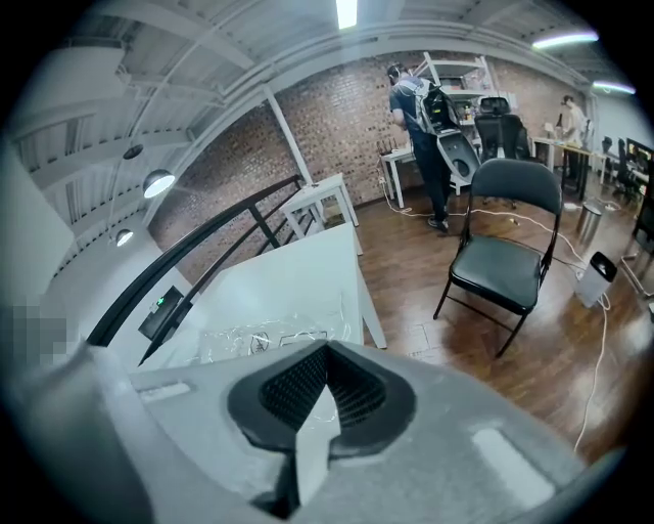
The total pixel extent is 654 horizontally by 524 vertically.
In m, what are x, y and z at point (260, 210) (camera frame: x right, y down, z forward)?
(-1.409, -1.070, 2.868)

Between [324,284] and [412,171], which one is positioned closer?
[324,284]

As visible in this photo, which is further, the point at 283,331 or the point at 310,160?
the point at 310,160

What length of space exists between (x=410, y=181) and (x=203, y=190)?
409.0 centimetres

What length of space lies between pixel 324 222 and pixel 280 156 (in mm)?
1395

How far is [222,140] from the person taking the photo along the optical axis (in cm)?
204.0

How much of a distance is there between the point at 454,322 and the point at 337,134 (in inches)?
107.62

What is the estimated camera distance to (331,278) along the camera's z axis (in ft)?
0.932

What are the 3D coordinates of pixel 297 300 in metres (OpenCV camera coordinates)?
(-0.059, 0.069, 0.277)

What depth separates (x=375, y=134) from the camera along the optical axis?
191.8 centimetres

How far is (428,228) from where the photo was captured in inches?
58.89

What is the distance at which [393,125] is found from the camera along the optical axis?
1.789 m

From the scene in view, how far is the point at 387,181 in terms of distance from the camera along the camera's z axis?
2.290 metres

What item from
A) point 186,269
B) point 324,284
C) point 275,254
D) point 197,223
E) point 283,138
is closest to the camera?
point 324,284

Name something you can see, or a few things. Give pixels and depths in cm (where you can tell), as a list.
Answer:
- person (408, 106)
- chair (506, 261)
- bag (272, 338): 23.2 cm

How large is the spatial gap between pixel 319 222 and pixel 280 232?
126.7cm

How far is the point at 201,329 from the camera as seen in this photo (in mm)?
333

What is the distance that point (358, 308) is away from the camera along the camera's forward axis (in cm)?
21.3
